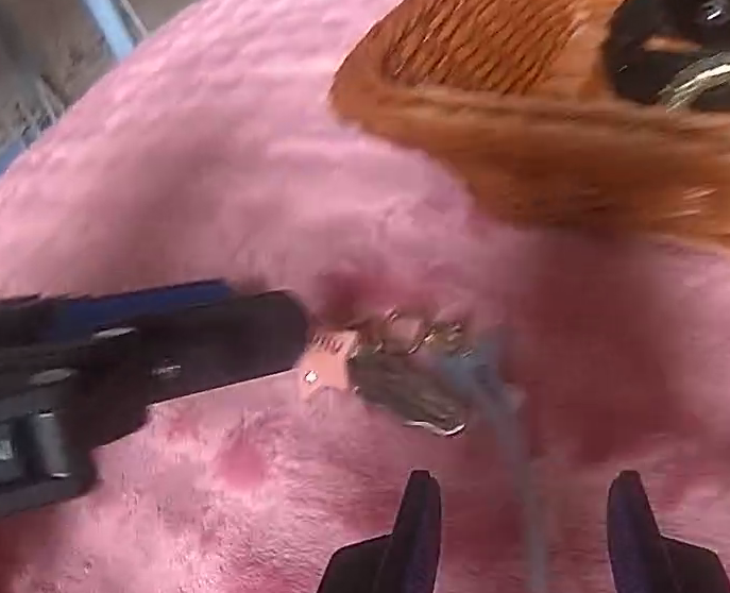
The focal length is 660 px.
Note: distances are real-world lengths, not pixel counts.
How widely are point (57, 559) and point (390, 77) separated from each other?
6.93 inches

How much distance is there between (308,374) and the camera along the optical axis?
18.7 centimetres

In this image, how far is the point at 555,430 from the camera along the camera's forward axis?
0.498ft

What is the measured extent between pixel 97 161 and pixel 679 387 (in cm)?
33.6

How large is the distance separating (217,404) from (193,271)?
0.222 ft

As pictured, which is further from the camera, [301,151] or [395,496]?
[301,151]

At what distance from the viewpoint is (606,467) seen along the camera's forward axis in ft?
0.46

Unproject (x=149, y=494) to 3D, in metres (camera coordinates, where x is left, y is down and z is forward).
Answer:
(0.066, 0.056, 0.181)

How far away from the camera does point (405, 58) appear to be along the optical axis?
19.4cm

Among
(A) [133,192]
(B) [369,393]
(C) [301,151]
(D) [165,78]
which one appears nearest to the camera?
(B) [369,393]

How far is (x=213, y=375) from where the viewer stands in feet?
0.46

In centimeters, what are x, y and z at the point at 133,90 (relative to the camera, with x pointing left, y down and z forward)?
(16.8, -14.1, 42.4)

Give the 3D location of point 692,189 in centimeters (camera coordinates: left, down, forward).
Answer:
(-7.9, -2.7, 14.5)

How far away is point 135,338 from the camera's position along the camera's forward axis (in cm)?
12.7

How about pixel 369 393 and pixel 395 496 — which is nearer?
pixel 395 496

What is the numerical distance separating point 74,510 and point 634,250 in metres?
0.19

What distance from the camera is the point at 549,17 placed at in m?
0.26

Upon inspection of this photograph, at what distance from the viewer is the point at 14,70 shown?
4.450 ft

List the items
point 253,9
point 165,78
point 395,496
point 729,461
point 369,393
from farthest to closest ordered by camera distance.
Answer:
point 253,9
point 165,78
point 369,393
point 395,496
point 729,461

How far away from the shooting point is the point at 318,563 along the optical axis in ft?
0.48

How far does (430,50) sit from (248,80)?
0.18 meters

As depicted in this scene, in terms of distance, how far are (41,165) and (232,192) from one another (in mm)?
214

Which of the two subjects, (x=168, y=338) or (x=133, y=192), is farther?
(x=133, y=192)
